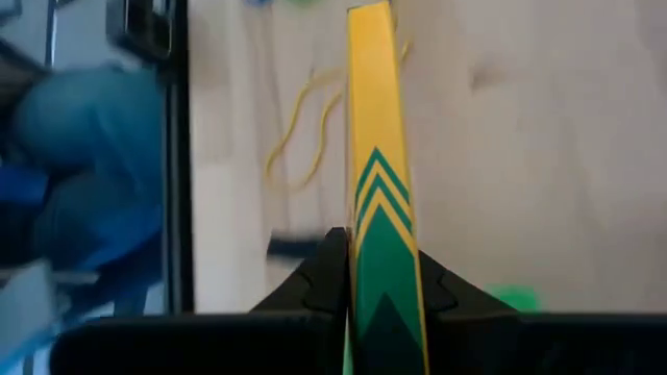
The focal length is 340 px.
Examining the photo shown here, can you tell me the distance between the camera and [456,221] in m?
0.212

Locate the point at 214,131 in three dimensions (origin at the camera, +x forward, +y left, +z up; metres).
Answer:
(0.294, 0.102, 0.047)

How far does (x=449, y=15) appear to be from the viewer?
23.5 centimetres

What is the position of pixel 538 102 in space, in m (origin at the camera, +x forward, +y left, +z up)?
(0.206, -0.126, 0.051)

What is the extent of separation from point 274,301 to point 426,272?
34 millimetres

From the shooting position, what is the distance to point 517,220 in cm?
20.1

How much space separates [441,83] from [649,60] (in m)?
0.112

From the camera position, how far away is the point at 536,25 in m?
0.214

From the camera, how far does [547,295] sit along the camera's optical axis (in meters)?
0.189

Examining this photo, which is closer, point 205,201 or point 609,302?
point 609,302

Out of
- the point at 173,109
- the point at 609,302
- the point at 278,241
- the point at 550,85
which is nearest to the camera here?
the point at 609,302

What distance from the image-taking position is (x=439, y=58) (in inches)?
9.15

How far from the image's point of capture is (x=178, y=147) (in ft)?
0.990

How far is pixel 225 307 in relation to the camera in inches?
10.32

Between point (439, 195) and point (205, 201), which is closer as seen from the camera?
point (439, 195)

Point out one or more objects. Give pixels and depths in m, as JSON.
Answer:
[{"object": "crayon box", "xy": [380, 188], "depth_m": 0.059}]

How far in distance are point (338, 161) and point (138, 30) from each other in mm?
206

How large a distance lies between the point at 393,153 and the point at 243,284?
0.229 meters
